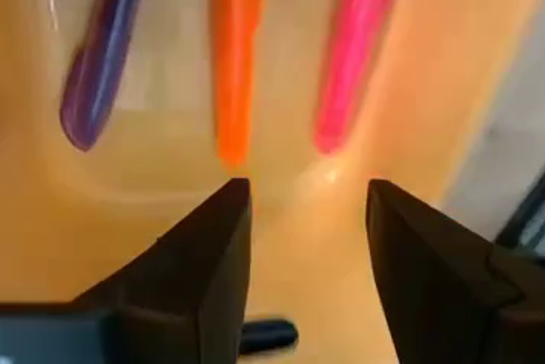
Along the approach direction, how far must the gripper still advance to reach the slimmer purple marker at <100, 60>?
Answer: About 56 mm.
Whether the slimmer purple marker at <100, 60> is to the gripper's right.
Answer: No.
